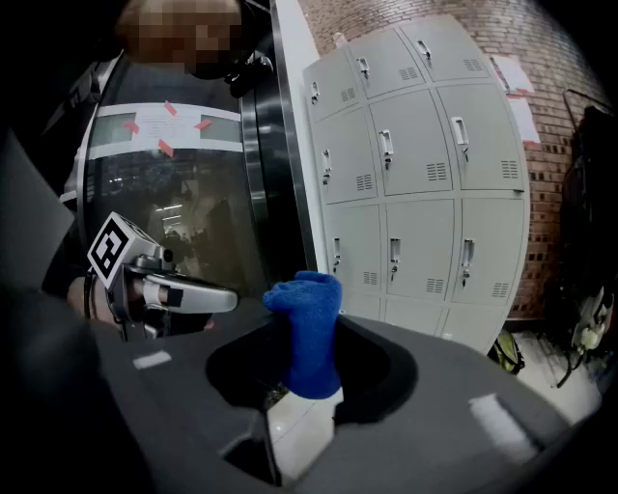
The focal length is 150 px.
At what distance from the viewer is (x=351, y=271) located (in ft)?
2.53

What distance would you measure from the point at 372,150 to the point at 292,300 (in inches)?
27.62

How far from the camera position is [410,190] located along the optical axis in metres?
0.50

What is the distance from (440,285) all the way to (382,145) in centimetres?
64.9

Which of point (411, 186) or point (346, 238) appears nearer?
point (411, 186)

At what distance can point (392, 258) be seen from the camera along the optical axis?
612mm

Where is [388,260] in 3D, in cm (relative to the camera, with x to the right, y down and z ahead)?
(36.2, 7.0, 62.6)

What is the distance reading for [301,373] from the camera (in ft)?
0.28

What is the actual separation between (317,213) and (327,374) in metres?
0.77

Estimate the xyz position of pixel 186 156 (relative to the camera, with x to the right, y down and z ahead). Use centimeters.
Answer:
(-60.8, -43.5, 52.4)

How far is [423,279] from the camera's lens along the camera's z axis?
0.54 m

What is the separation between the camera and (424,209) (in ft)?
1.58

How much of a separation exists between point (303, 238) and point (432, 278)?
0.61 m

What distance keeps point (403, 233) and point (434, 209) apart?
157mm

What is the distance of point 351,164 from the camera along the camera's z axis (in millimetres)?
628

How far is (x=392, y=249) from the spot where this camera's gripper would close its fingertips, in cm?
62.3

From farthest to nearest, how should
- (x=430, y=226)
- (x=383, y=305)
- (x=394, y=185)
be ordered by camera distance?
(x=383, y=305) > (x=394, y=185) > (x=430, y=226)

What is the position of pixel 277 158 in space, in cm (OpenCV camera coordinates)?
(-16.2, -42.7, 65.2)

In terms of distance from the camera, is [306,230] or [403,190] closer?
[403,190]

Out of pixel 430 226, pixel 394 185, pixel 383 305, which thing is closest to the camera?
pixel 430 226

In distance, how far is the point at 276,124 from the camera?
1.964 feet

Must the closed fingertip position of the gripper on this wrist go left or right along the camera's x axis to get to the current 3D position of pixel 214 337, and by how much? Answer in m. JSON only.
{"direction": "left", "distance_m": 0.036}

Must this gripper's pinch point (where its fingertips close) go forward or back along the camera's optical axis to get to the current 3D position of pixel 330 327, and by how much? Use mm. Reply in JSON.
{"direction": "back", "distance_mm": 19}

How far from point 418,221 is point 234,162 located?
0.94 metres

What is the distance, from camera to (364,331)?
0.07 m

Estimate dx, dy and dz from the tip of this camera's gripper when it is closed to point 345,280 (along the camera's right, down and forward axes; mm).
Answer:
(206, 149, 701)

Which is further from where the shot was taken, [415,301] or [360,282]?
[360,282]
